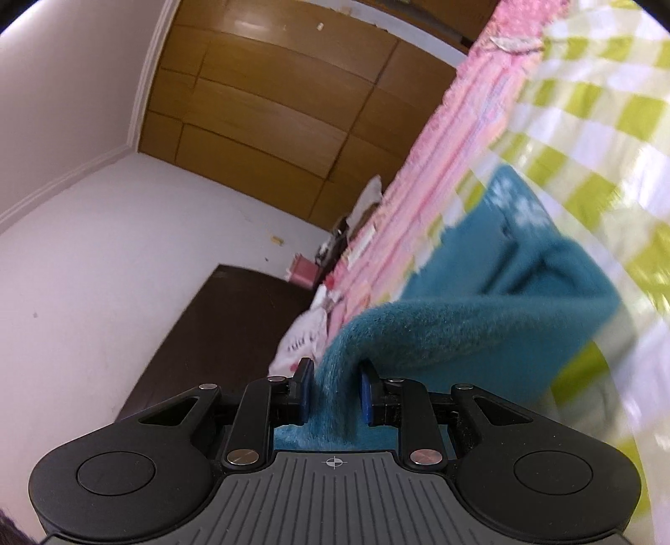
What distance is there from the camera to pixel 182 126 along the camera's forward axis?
215.1cm

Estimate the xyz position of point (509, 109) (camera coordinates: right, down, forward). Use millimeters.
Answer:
(324, -336, 443)

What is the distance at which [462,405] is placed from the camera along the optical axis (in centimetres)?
7.7

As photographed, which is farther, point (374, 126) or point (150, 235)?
point (374, 126)

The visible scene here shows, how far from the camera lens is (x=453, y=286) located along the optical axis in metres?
0.366

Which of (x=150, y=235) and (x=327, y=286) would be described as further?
(x=150, y=235)

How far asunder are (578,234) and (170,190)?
2.552 metres

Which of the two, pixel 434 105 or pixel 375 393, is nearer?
pixel 375 393

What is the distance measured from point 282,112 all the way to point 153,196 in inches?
45.48

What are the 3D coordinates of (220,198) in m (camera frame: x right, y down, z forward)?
(-0.928, -0.736, 2.330)

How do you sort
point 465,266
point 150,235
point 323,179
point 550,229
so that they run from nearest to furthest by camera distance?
point 550,229
point 465,266
point 150,235
point 323,179

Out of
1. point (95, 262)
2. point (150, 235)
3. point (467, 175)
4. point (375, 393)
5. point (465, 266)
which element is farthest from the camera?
point (150, 235)

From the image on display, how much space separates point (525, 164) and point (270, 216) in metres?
2.271

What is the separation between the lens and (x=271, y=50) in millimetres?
1739

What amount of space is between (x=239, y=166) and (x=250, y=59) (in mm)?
895

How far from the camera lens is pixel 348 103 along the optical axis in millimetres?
1939

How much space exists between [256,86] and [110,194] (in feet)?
4.460

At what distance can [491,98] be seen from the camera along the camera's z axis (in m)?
0.540

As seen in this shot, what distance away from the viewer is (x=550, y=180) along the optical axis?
27.9 centimetres

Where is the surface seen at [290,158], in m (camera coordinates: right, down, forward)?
(-0.351, -1.019, 2.250)

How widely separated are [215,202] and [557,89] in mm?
2379

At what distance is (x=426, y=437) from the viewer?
63 mm

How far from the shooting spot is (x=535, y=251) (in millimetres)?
244
